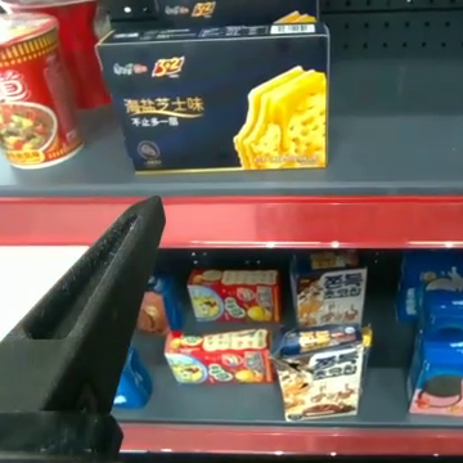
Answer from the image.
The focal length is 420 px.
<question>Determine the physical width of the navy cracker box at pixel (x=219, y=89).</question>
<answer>0.104 meters</answer>
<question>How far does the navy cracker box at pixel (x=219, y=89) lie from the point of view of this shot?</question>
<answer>0.301 meters</answer>
